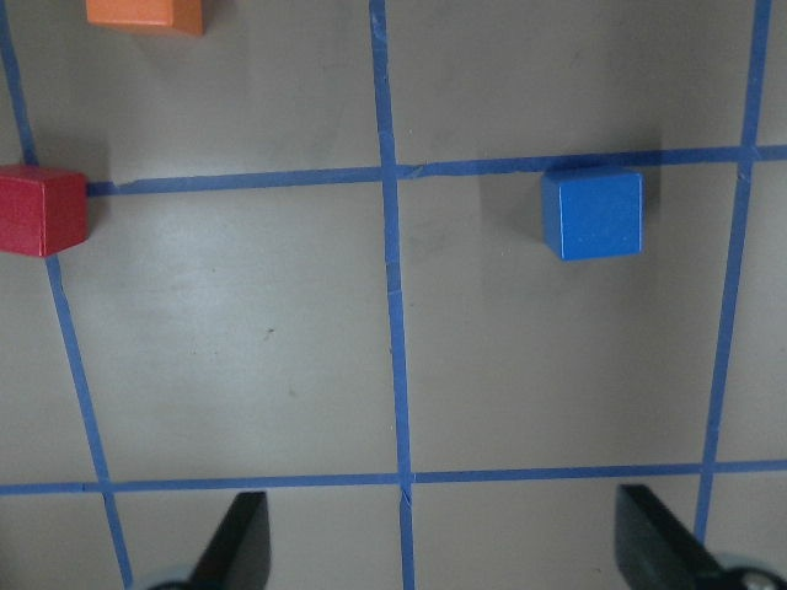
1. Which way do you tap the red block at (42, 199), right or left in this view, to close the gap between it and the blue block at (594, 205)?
Right
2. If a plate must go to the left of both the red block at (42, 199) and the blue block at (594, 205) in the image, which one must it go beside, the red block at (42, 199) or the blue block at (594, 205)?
The red block
